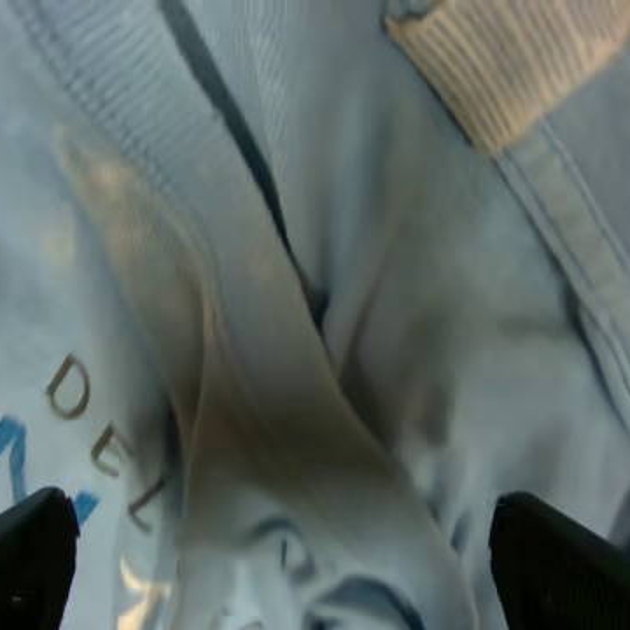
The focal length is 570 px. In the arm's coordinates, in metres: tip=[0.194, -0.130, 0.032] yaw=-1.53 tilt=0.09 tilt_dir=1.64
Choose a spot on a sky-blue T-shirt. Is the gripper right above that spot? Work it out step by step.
Sky-blue T-shirt: at (305, 315)
Going straight down, the gripper lands at: (294, 414)
Error right in the image ≈ 0.002 m
Error up in the image ≈ 0.022 m
Image right, in the arm's axes = (cos(yaw), sin(yaw)) = (cos(-1.53), sin(-1.53)) = (0.041, -0.999)
Image up, in the arm's axes = (-sin(yaw), cos(yaw)) = (0.999, 0.041)
Move = error right × image right + error up × image up = 0.002 × (0.041, -0.999) + 0.022 × (0.999, 0.041) = (0.022, -0.001) m
Target = tip + move = (0.194, -0.130) + (0.022, -0.001) = (0.216, -0.131) m
Distance to move = √(0.022² + (-0.001)²) = 0.022 m
Lined up (within 0.02 m)? 0.022 ≥ 0.02, so no
